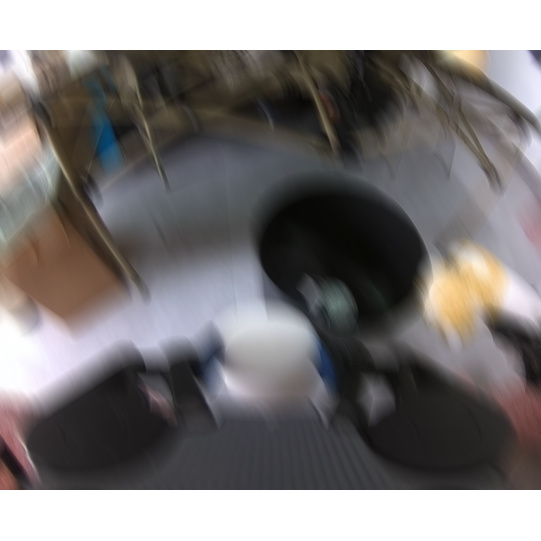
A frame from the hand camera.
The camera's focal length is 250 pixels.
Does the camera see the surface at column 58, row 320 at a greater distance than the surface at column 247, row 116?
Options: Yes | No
No
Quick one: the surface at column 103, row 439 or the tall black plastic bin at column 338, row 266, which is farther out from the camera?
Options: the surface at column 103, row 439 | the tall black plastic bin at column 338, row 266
the tall black plastic bin at column 338, row 266
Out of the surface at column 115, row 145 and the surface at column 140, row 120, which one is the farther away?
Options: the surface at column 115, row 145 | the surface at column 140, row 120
the surface at column 115, row 145
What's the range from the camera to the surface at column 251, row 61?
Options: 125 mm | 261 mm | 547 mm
547 mm
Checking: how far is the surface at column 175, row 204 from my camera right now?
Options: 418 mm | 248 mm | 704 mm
704 mm
